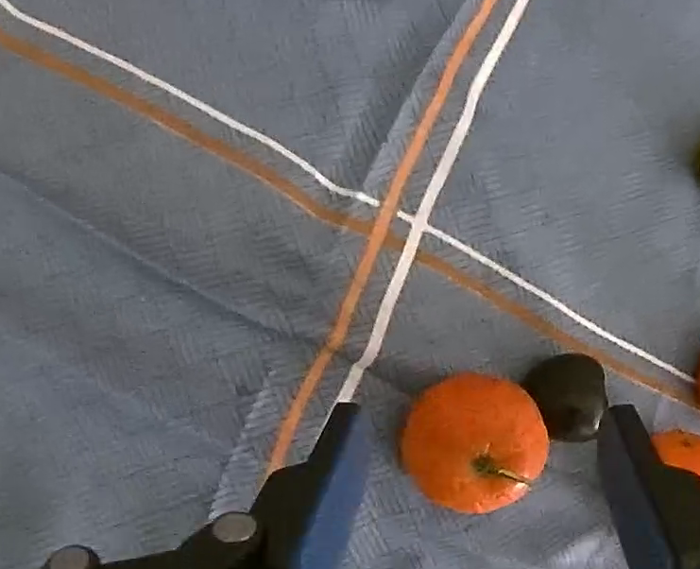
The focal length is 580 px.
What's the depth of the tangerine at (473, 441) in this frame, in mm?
Roughly 133 mm.
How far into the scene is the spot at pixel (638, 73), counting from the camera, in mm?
Roughly 173 mm.
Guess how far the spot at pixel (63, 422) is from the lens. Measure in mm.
Roughly 134 mm.
